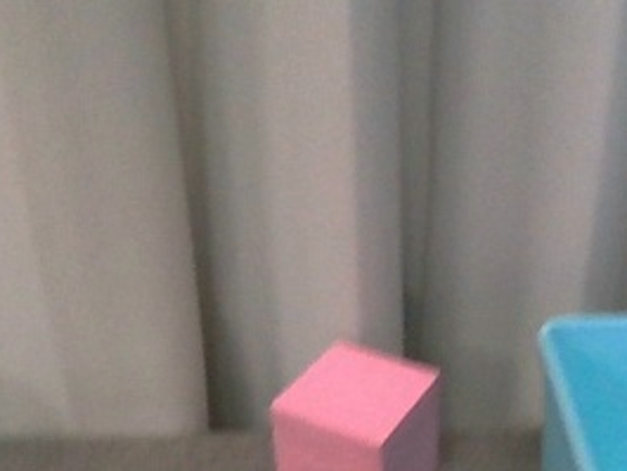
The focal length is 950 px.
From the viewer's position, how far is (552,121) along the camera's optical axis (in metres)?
0.477

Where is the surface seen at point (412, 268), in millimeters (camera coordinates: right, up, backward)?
(56, -19, -526)

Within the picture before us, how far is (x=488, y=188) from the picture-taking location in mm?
511

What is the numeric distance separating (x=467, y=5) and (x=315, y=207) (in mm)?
125

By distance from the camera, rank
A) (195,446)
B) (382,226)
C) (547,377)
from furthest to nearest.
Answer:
(195,446), (382,226), (547,377)

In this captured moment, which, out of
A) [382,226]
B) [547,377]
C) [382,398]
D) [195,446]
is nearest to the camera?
[547,377]

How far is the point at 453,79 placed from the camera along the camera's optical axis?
49.1 cm

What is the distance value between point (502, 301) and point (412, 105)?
0.426ft

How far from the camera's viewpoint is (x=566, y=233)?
0.495 meters

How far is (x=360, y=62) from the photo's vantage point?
0.439 meters

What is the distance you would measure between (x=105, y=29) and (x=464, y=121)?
18.7cm

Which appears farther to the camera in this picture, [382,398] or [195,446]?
[195,446]

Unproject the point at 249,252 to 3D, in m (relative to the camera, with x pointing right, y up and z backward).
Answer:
(-0.035, -0.010, -0.523)

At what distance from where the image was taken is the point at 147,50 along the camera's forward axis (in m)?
0.458

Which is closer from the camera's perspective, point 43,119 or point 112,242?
point 43,119

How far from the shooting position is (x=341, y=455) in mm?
435

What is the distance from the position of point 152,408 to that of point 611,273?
0.876ft

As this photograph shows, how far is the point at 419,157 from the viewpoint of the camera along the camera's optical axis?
49.9 cm

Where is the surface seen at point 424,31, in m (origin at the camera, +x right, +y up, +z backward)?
(0.055, 0.100, -0.472)

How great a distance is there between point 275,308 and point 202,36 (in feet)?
0.495

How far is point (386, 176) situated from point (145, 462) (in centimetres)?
20.1

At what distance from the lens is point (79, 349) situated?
1.678ft

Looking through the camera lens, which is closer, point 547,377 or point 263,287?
point 547,377
